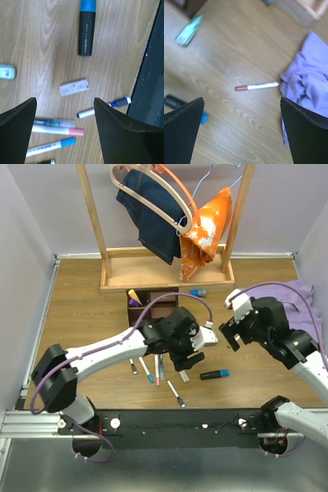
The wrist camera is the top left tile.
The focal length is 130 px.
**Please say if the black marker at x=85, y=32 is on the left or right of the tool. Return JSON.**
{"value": "right"}

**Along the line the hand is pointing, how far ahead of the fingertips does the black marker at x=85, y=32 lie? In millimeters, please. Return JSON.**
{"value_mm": 131}

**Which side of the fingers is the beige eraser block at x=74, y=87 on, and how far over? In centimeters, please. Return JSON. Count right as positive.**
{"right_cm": 1.4}

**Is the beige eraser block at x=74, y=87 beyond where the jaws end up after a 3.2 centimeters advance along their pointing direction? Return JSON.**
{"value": true}

